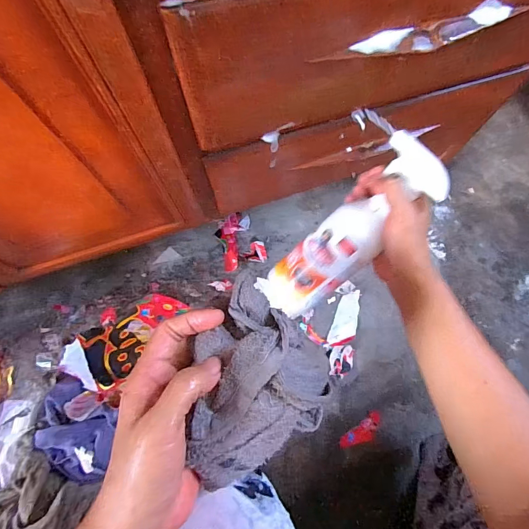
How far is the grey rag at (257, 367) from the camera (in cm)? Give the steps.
Endpoints: (249, 268), (249, 474)
Actual span ≈ 15.7 cm
Span in the image = 474 - 268 = 206 px
Focal length ≈ 360 px
Depth = focal length · actual span / span in the image = 360 · 15.7 / 206 = 27.4 cm
